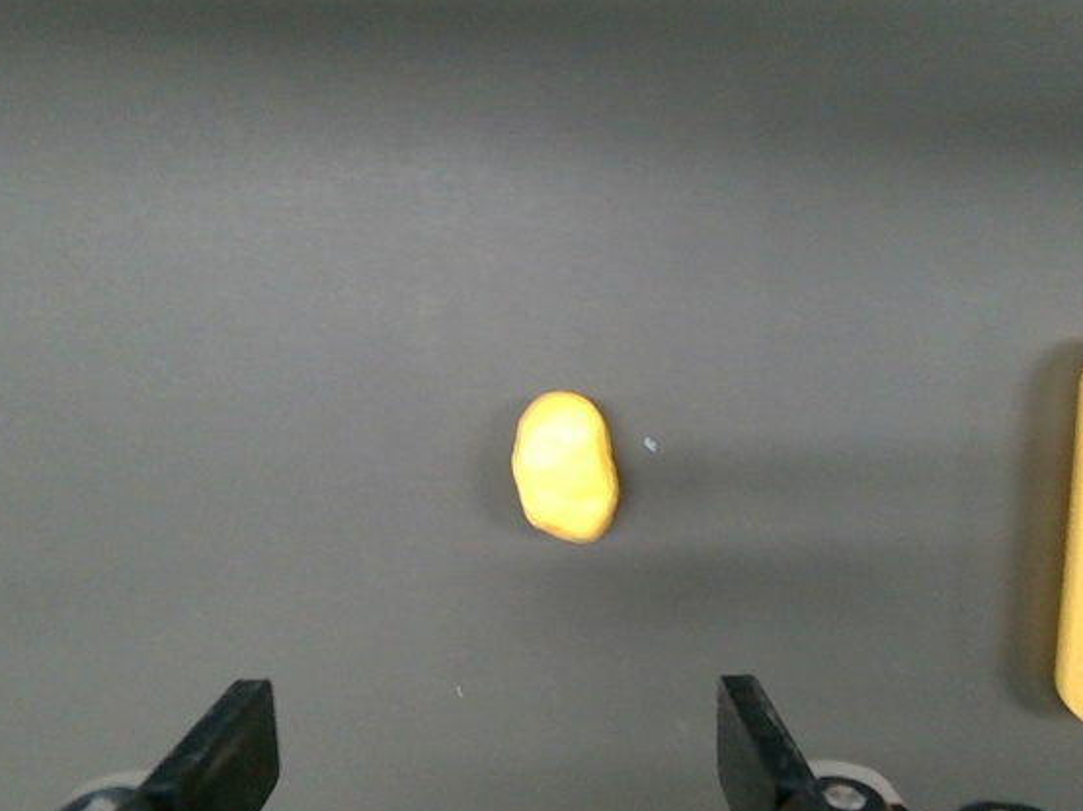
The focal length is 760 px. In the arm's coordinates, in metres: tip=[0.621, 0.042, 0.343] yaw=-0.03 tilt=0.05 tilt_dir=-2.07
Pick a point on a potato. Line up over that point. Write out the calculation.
Potato: at (562, 466)
Where the gripper would land: (542, 477)
Error right in the image: about 0.013 m
Error up in the image: about 0.006 m
Image right, in the arm's axes = (cos(yaw), sin(yaw)) = (cos(-0.03), sin(-0.03)) = (1.000, -0.030)
Image up, in the arm's axes = (-sin(yaw), cos(yaw)) = (0.030, 1.000)
Move = error right * image right + error up * image up = 0.013 * (1.000, -0.030) + 0.006 * (0.030, 1.000) = (0.013, 0.006) m
New position = tip + move = (0.621, 0.042) + (0.013, 0.006) = (0.634, 0.048) m
Distance to move = sqrt(0.013^2 + 0.006^2) = 0.014 m
Lined up before moving (within 0.02 m)? 0.014 < 0.02, so yes
